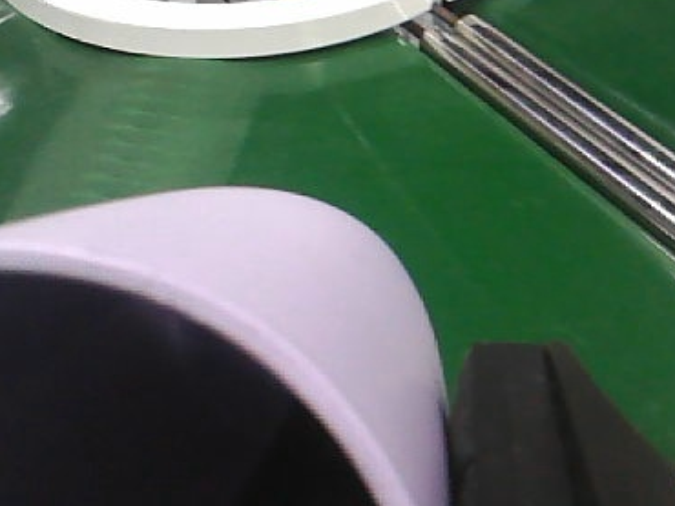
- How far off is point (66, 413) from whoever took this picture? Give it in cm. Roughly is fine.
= 14
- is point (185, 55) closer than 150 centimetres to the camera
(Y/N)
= Y
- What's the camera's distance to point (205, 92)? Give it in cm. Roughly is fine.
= 77
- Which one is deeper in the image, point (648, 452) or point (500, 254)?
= point (500, 254)
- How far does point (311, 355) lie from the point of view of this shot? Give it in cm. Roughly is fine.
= 9
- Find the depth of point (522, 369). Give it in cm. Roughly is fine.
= 11
